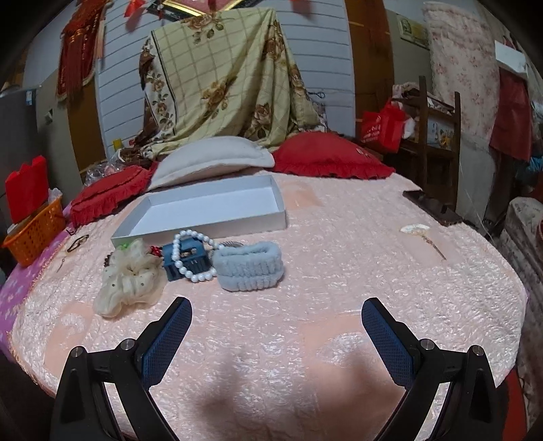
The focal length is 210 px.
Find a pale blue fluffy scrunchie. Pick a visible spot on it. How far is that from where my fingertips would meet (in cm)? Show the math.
Where the fingertips would meet: pixel (275, 298), depth ≈ 12.9 cm
Pale blue fluffy scrunchie: pixel (249, 267), depth ≈ 22.4 cm
Ahead = object depth - fingertip depth = 22.4 - 12.9 = 9.5 cm
Right of the fingertips ≈ -2.7 cm
Down from the fingertips ≈ -0.8 cm
Distance = √(ahead² + right² + down²) = √(9.5² + (-2.7)² + (-0.8)²) = 9.9 cm
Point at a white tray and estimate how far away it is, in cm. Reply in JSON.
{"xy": [246, 204], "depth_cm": 43.4}
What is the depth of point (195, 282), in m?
0.255
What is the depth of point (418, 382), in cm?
4.3
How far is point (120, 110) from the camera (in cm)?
91.1
